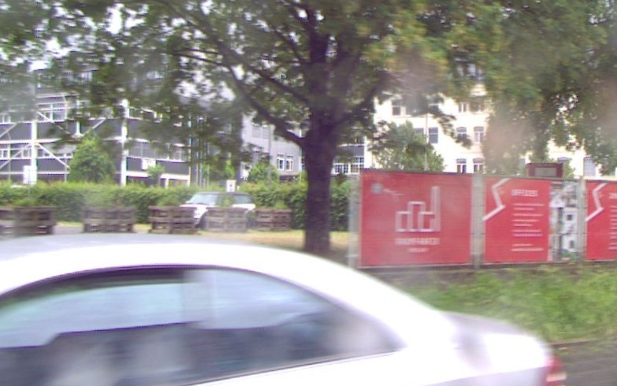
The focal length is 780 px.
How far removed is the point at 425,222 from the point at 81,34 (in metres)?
7.49

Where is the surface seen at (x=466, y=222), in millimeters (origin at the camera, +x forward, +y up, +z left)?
(13121, -475, -2644)

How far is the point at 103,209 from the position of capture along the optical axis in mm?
21265

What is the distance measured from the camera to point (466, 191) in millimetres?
13142

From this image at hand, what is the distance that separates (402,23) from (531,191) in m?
5.38

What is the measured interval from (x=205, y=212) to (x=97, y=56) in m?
11.4

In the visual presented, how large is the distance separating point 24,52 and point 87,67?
143cm

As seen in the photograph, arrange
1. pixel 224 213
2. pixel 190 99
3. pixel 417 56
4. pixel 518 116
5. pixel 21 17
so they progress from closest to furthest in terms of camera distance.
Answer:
pixel 417 56 < pixel 21 17 < pixel 190 99 < pixel 518 116 < pixel 224 213

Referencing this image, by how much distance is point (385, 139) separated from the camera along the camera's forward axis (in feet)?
56.9

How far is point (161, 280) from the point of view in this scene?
2677 mm

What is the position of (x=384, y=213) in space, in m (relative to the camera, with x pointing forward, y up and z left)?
(12.19, -0.30, -1.19)

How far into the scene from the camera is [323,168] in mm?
14987

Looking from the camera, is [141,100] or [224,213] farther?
[224,213]

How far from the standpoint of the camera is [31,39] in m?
17.1

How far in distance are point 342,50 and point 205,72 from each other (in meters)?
3.26

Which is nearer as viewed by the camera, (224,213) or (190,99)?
(190,99)

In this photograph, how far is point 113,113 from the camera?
17623 millimetres

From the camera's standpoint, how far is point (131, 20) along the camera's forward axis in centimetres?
1886

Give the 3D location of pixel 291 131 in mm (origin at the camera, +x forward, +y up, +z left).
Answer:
(15190, 1151, 356)

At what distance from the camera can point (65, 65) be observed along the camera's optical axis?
642 inches

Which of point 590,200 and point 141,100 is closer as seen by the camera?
point 590,200

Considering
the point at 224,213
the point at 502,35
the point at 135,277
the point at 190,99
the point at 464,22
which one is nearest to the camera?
the point at 135,277

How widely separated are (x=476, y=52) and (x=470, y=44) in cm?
24
